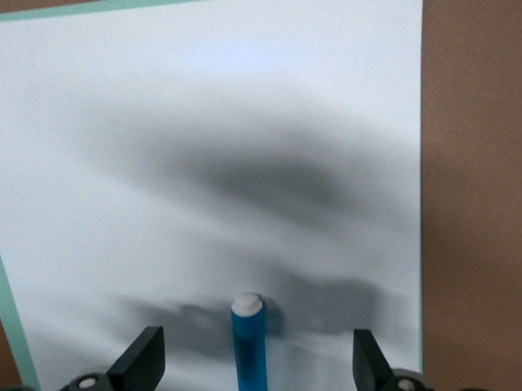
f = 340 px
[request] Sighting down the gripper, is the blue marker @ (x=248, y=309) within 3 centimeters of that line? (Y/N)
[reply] Y
